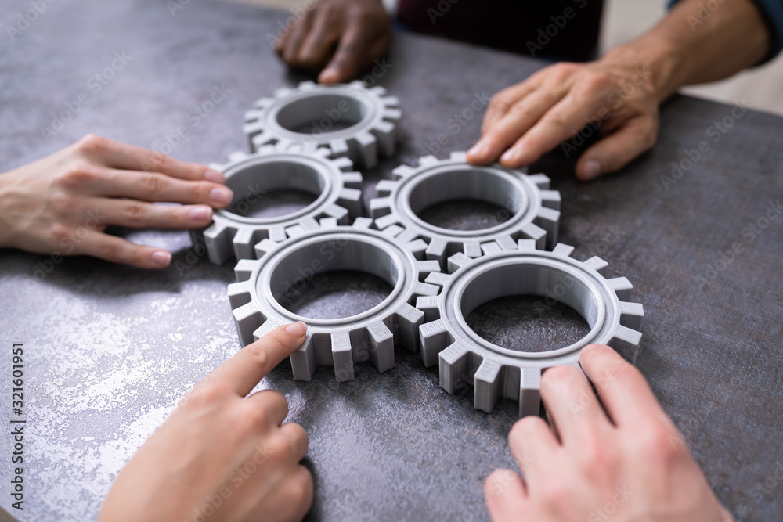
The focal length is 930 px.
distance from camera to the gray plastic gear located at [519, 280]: 67.3 cm
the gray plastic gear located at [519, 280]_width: 14.5 cm
